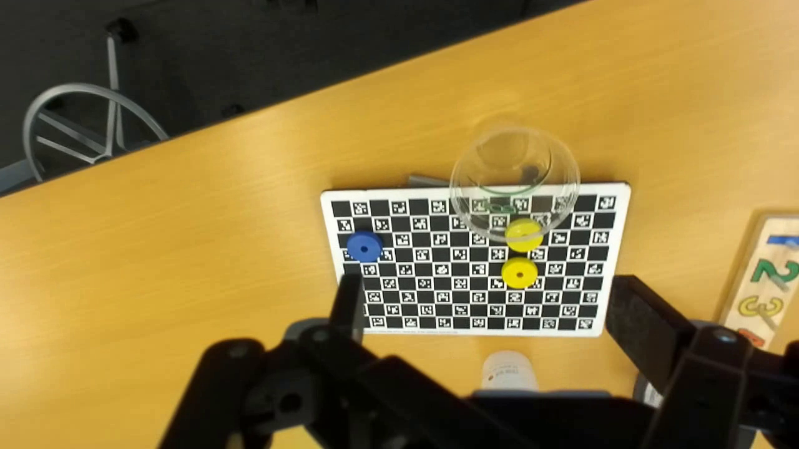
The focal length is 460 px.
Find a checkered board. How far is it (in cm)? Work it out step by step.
Pixel: (437, 292)
Edge pixels: (334, 266), (616, 259)
Size in pixels = sqrt((616 - 334)^2 + (266 - 259)^2) = 282 px
True size: about 29.9 cm
Depth = focal length * true size / size in pixels = 460 * 29.9 / 282 = 48.8 cm
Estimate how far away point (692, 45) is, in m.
0.380
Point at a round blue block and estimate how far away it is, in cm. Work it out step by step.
Pixel: (364, 244)
Edge pixels: (347, 246), (382, 246)
Size in pixels = 382 - 347 = 35 px
True size: about 3.8 cm
Depth = focal length * true size / size in pixels = 460 * 3.8 / 35 = 49.9 cm
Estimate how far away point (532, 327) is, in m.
0.529
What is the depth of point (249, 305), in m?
0.581
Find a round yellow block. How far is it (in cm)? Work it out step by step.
Pixel: (520, 270)
Edge pixels: (501, 273), (537, 273)
Size in pixels = 537 - 501 = 36 px
True size: about 3.7 cm
Depth = focal length * true size / size in pixels = 460 * 3.7 / 36 = 47.3 cm
